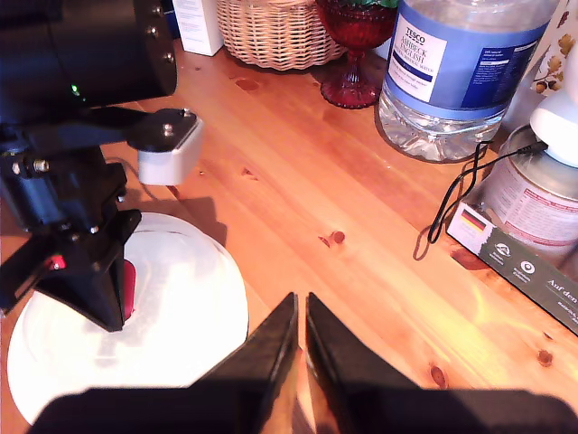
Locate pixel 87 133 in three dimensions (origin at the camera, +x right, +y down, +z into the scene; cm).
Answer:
(-11.0, -4.4, 21.9)

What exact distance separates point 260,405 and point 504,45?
0.436m

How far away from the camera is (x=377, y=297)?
0.404 m

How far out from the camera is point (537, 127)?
362mm

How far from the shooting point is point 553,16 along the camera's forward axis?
0.401 metres

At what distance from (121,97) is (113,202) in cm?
9.5

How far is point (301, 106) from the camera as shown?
0.603 metres

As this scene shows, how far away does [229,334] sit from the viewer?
37.0cm

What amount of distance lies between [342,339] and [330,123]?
0.509 meters

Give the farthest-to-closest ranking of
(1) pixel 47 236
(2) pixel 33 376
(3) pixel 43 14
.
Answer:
1. (2) pixel 33 376
2. (1) pixel 47 236
3. (3) pixel 43 14

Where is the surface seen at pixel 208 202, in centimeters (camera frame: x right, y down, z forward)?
(-10.1, -1.7, 48.0)

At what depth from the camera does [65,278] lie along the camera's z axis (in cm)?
27.4

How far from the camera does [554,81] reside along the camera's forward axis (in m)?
0.407

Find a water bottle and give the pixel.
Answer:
(461, 63)

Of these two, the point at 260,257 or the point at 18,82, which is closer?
the point at 18,82

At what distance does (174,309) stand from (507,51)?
40.5 centimetres

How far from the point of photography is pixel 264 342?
0.315 feet

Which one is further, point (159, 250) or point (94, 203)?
point (159, 250)
